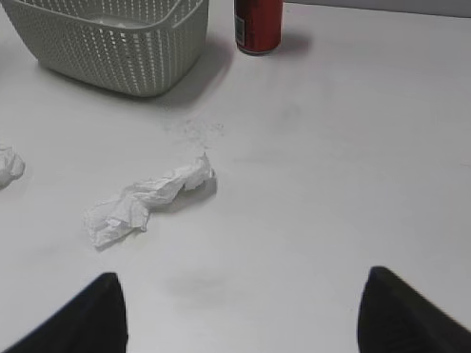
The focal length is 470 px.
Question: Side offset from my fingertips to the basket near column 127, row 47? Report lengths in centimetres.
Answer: 10.3 left

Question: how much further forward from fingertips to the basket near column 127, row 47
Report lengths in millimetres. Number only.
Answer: 369

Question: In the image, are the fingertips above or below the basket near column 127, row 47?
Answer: below

